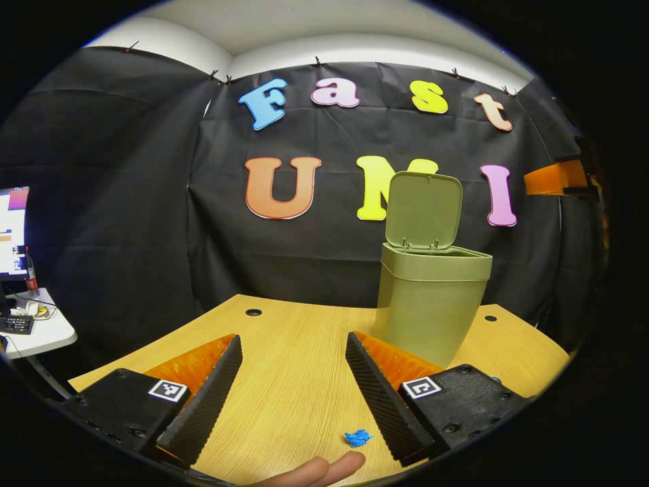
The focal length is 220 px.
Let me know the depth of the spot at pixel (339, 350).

43.7 centimeters.

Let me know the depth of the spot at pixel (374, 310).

65.8 centimeters.

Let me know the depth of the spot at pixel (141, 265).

55.3 centimeters.

